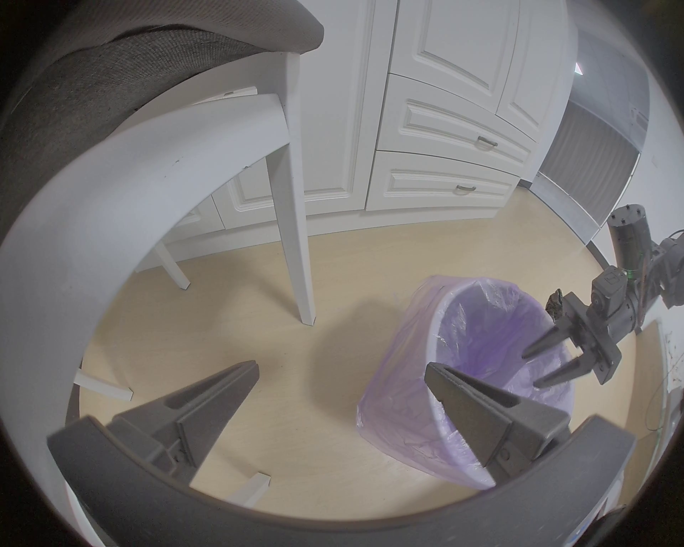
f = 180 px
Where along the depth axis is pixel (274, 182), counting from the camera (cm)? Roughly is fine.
15 centimetres
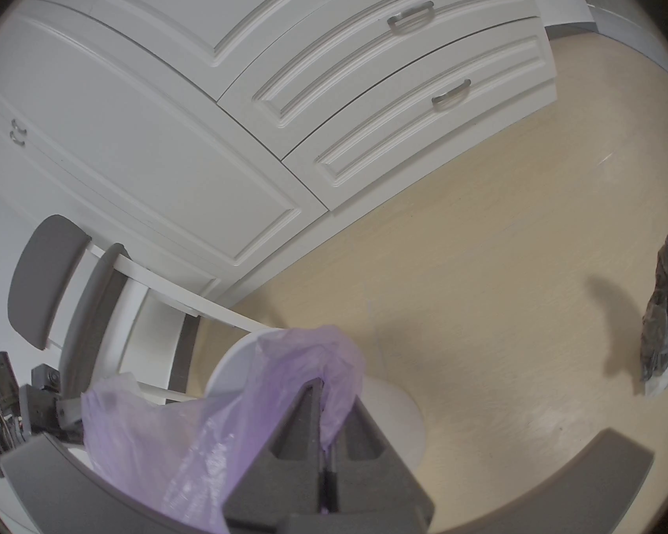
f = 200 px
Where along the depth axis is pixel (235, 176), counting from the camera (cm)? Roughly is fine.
42 centimetres
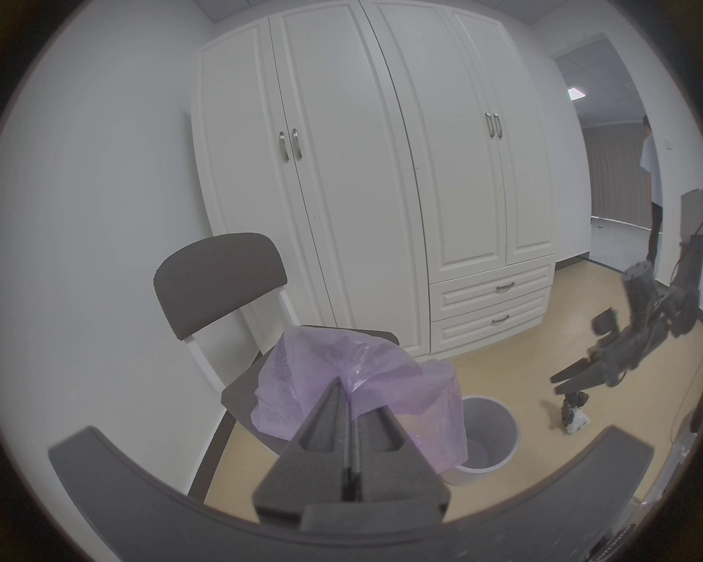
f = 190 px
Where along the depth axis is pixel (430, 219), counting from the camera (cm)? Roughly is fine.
65 centimetres
